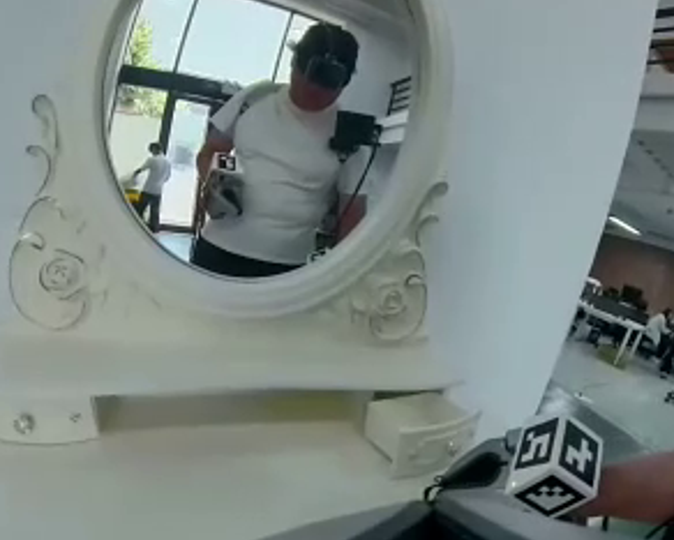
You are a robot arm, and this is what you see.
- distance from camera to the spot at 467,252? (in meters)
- Around 0.665 m.
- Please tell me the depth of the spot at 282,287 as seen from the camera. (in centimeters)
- Roughly 55.2 cm.
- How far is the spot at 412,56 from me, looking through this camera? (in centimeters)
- 55.7 cm from the camera.
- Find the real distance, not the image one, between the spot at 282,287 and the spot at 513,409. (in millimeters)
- Approximately 781 mm.
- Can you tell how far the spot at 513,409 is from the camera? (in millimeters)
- Close to 878 mm.
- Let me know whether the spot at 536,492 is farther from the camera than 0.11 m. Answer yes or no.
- yes
